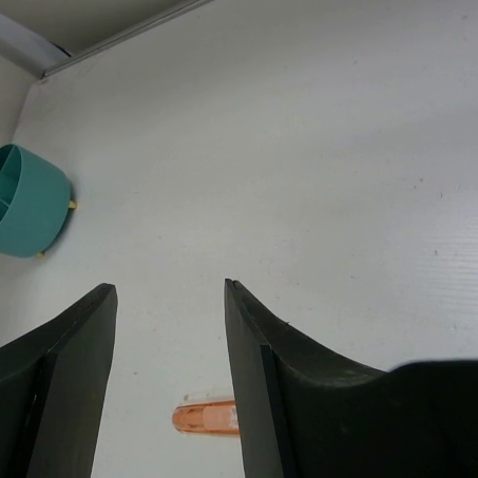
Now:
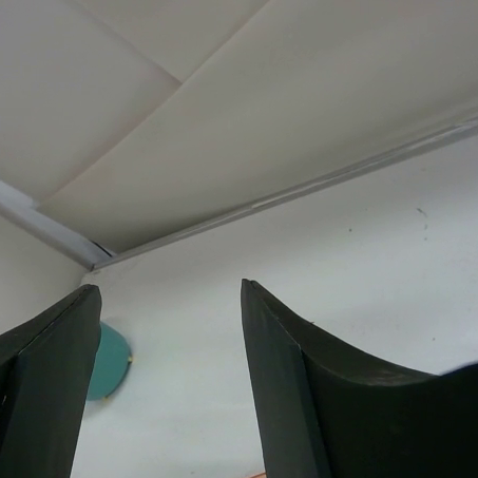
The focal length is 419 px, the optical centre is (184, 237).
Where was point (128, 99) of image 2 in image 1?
out of view
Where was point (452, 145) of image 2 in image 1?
out of view
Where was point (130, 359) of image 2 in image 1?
[72, 205]
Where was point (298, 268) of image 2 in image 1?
[329, 70]
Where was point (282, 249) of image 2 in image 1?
[305, 37]
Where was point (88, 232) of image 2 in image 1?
[30, 23]
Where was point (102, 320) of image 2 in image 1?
[46, 149]
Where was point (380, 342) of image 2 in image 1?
[469, 212]
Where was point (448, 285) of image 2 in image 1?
out of view
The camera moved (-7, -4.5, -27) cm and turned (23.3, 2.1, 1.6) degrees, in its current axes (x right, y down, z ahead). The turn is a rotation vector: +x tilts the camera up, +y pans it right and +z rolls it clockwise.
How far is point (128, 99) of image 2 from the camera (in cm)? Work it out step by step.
Match in image 1: out of view, so can't triangulate
Depth by eye ≈ 72.5 cm
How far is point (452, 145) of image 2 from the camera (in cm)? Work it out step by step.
Match in image 1: out of view, so can't triangulate
Depth by eye ≈ 65.5 cm
